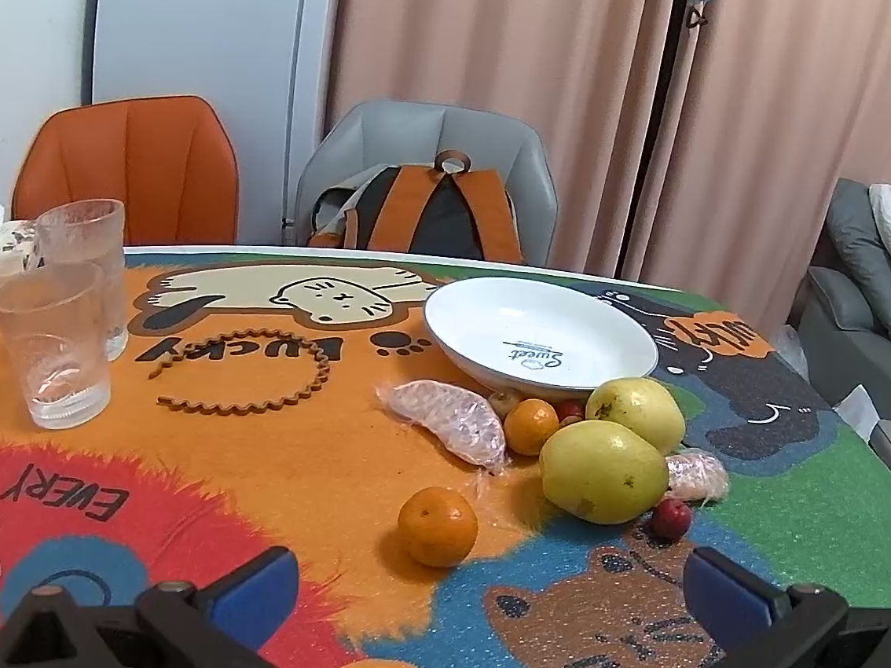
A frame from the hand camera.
Jaw opening for the orange at (436,521)? Give it in centimeters. Leave out the unit. Answer: 4
I need to know which of the backpack at (436,209) and the white plate at (545,340) is farther from the camera. Answer: backpack
Along the viewing direction, how far away is the orange at (436,521)? Give it in centimeters. Leave out the unit. Answer: 30
